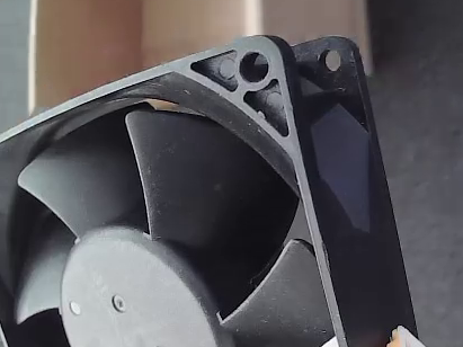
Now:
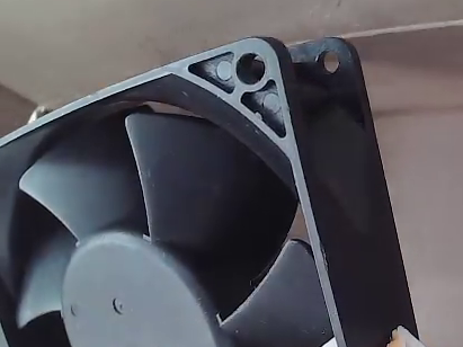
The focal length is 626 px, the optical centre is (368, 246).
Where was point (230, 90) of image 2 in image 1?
moved
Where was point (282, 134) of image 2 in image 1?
moved
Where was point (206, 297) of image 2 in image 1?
moved
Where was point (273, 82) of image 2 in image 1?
moved
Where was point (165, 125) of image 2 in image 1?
moved
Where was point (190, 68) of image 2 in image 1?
moved
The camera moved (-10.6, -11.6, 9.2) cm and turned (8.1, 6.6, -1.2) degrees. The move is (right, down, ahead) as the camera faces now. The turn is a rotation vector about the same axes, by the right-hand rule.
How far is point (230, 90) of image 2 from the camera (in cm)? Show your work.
Same point in image 1: it moved, so can't triangulate
Depth by eye ≈ 11.7 cm
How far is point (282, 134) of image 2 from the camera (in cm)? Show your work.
Same point in image 1: it moved, so can't triangulate
Depth by eye ≈ 11.8 cm
